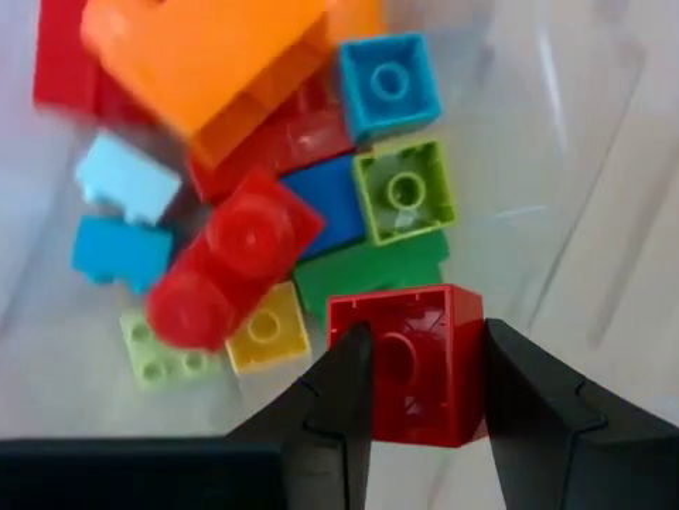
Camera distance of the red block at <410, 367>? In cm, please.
9.5

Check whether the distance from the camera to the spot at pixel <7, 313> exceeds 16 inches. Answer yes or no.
No.

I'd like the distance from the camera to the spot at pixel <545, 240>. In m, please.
0.231

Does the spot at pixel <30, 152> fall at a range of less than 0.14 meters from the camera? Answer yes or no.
No.

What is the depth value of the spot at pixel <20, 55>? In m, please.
0.198

